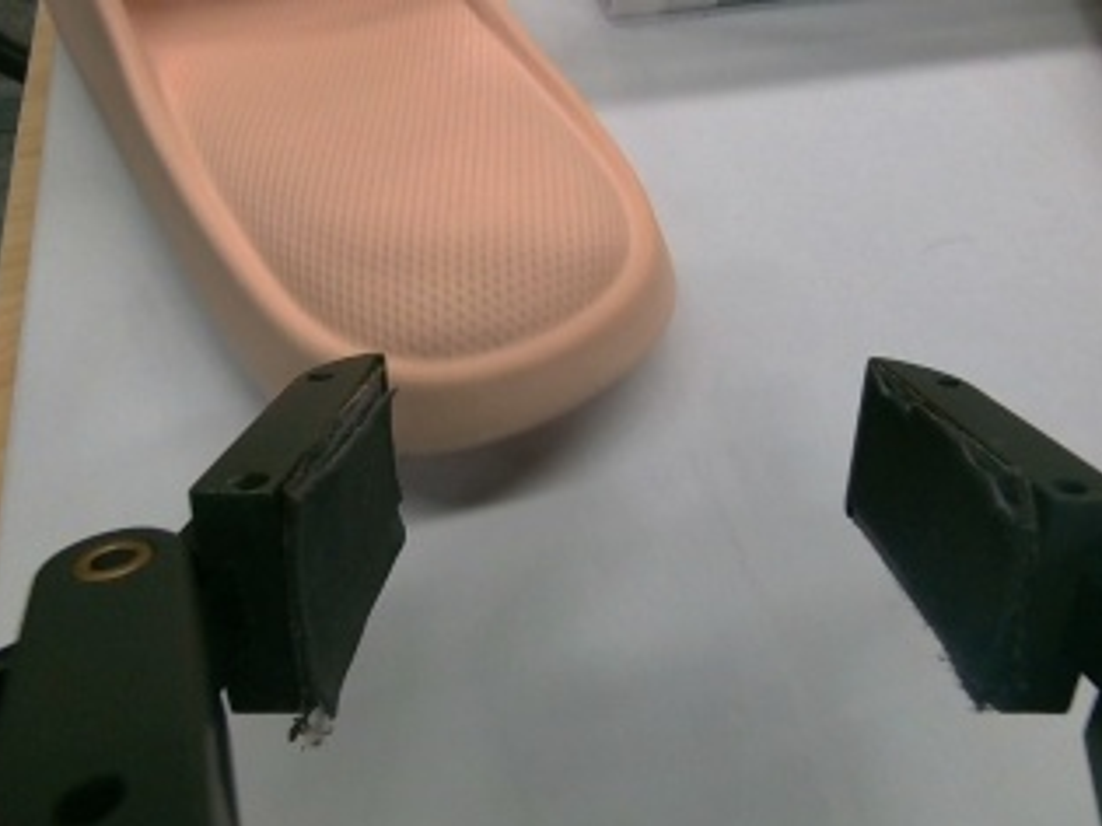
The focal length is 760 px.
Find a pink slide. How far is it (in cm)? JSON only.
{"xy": [390, 183], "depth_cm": 14.4}
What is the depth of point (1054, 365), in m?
0.174
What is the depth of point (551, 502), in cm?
14.8
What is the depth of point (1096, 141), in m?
0.216
